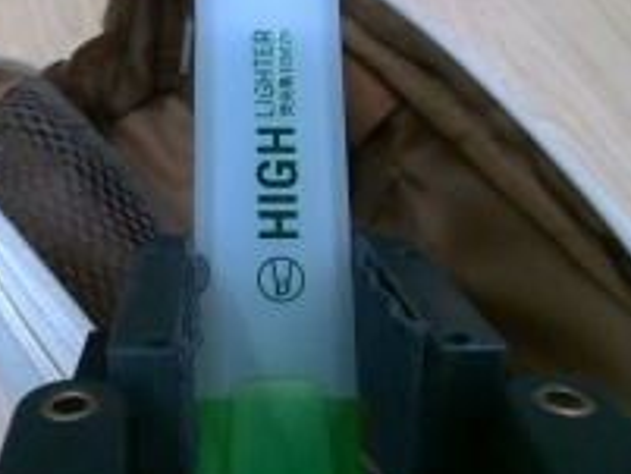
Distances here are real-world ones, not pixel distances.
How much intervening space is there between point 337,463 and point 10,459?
0.04m

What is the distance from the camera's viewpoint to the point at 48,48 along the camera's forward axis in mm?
258

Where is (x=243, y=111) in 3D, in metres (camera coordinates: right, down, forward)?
(-0.012, -0.021, 0.114)

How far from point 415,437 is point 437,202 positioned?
0.10m

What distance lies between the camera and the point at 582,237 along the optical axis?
14.1 cm

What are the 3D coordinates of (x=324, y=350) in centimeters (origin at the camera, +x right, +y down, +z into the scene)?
(0.1, 1.6, 9.5)

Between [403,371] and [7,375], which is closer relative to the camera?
[403,371]

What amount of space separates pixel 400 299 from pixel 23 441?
4.7 centimetres

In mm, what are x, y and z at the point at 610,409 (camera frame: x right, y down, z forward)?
(29, 17, 72)

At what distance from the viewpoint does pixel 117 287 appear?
6.50 inches

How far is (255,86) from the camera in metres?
0.12

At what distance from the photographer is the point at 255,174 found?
107 millimetres

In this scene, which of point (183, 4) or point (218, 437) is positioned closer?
point (218, 437)

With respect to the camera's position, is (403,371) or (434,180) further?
(434,180)

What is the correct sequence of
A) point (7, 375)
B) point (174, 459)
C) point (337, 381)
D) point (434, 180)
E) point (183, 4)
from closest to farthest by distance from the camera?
point (174, 459) < point (337, 381) < point (7, 375) < point (434, 180) < point (183, 4)

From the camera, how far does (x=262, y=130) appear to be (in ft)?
0.37

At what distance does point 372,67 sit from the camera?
15.8cm

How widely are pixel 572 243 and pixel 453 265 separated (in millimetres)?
37

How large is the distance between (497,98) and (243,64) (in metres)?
0.05

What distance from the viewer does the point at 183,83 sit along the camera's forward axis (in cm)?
23.3

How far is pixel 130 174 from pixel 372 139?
0.07 meters

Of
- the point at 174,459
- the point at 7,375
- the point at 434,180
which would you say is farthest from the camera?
the point at 434,180

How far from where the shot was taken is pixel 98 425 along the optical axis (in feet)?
0.21
